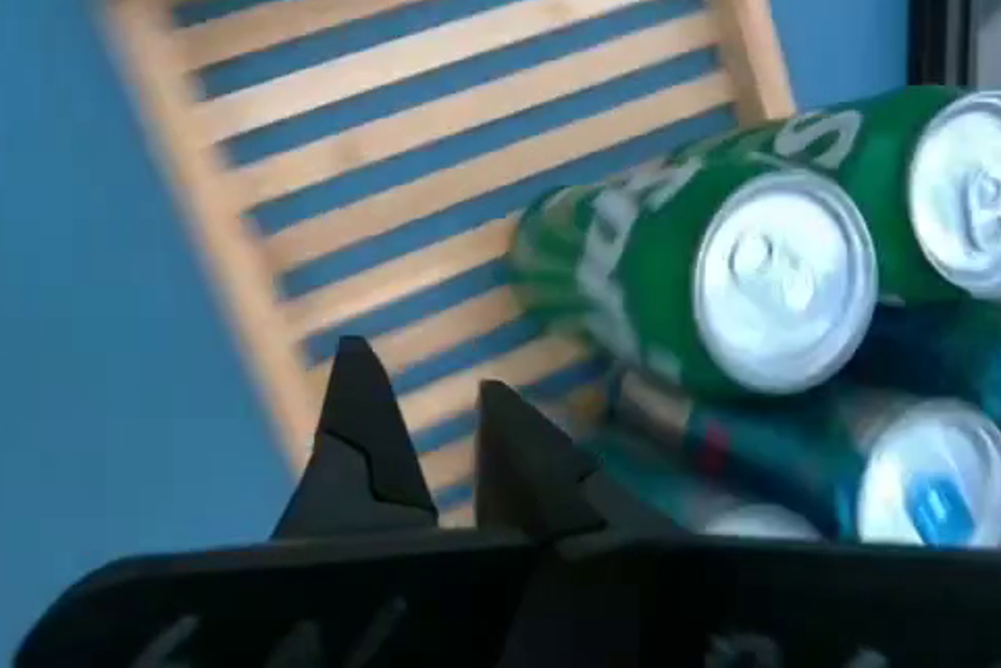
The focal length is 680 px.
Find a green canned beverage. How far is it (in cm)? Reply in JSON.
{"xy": [943, 157], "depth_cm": 18.1}
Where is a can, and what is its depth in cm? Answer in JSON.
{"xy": [694, 261], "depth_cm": 16.6}
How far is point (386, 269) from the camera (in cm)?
26.8
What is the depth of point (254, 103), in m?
0.25
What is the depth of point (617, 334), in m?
0.20
